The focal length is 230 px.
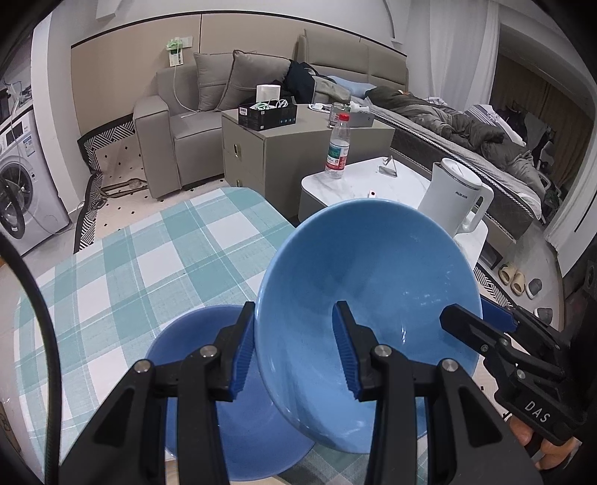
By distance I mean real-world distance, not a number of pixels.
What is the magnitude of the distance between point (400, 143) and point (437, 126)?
29.9cm

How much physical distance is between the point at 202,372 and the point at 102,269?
0.410 metres

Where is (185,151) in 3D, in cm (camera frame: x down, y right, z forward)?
(-51.2, -59.0, 102.8)

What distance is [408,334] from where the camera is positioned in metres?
0.173

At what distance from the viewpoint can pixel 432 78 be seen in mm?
1973

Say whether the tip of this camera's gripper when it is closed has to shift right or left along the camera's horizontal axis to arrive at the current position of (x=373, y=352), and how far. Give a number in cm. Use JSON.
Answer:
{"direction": "right", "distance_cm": 2.9}

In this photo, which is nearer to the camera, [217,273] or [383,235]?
[383,235]

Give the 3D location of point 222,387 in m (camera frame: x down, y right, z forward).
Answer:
(0.047, -0.025, 0.064)

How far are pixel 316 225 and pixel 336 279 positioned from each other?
5.5 centimetres

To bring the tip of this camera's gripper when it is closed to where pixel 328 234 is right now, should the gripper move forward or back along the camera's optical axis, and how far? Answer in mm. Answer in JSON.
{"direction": "forward", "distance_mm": 28}

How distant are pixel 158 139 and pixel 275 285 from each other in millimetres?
1166

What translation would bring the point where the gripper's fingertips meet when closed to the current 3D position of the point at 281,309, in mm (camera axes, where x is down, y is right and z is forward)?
(1, -9, 2)

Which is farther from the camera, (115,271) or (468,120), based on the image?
(468,120)

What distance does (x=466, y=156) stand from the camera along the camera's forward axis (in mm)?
1001

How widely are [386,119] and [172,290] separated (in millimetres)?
1597

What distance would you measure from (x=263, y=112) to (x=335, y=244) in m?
0.638

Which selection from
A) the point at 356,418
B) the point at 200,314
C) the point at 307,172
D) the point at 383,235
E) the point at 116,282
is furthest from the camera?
the point at 307,172

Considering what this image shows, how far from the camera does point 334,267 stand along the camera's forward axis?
17.5cm

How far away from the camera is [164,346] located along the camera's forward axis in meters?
0.180

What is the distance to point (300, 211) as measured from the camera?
764 mm

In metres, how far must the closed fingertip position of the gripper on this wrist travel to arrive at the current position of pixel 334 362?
0.060

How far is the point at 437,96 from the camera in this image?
6.874ft

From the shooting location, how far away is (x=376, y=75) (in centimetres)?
201.8

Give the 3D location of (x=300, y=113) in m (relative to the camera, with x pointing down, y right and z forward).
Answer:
(-0.586, 0.014, 0.872)

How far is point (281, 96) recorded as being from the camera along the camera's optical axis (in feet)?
3.895

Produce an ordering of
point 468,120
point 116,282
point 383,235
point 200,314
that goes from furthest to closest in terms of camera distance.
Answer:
point 468,120, point 116,282, point 200,314, point 383,235

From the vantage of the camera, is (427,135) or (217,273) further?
(427,135)
